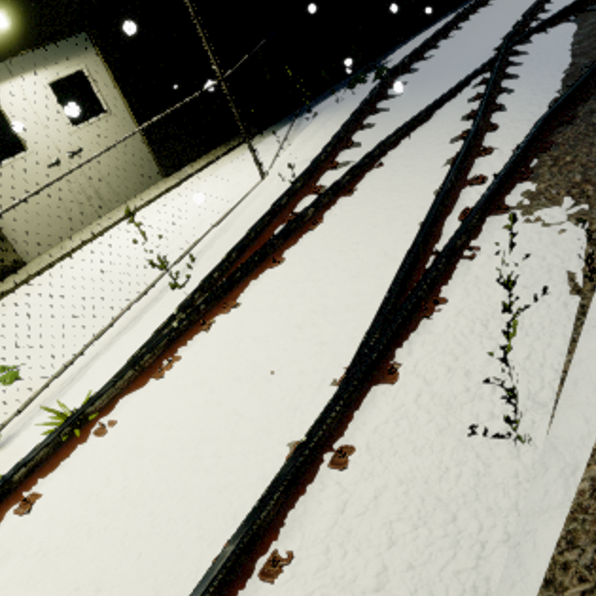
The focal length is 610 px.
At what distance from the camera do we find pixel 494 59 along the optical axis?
973 centimetres

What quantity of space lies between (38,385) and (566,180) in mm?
5389

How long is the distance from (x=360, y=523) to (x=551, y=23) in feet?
35.9

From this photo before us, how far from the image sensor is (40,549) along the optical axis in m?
3.75

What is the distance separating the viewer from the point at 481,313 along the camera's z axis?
4074 millimetres

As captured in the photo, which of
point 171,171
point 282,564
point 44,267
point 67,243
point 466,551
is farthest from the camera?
point 171,171

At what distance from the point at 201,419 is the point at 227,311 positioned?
1.47 meters

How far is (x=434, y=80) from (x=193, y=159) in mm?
4734

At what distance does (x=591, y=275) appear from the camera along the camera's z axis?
13.2ft

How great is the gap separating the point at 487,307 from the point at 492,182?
1797 mm

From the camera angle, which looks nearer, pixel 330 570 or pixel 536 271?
pixel 330 570

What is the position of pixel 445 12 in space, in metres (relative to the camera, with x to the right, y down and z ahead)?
(4.44, -8.29, 18.32)

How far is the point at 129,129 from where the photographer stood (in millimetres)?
11401

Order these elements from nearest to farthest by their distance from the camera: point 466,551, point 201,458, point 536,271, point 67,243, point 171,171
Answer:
1. point 466,551
2. point 201,458
3. point 536,271
4. point 67,243
5. point 171,171

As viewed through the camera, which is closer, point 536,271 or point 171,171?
point 536,271

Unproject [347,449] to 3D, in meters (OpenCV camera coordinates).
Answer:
(0.29, 0.86, 3.36)

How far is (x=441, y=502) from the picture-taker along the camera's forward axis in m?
2.87

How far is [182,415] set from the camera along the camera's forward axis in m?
4.41

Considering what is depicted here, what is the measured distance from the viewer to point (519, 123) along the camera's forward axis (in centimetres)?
704

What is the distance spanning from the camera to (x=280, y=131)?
486 inches

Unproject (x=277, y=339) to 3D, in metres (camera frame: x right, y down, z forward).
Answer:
(-0.14, 0.35, 4.85)

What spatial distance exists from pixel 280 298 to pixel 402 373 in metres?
1.94
